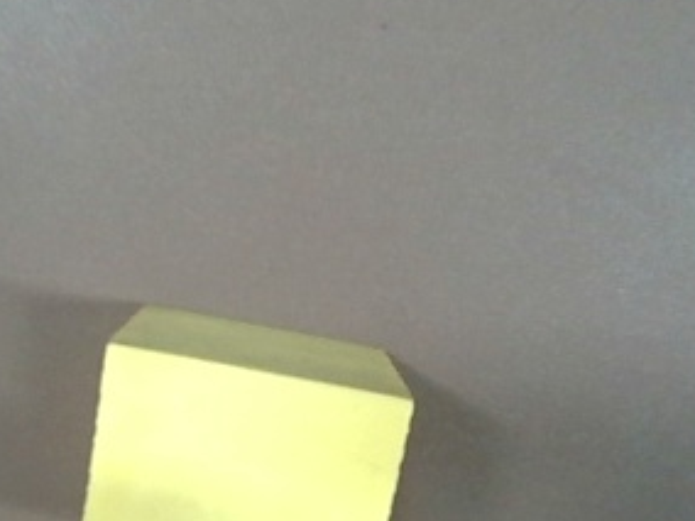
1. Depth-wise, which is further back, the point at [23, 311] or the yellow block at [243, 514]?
point at [23, 311]
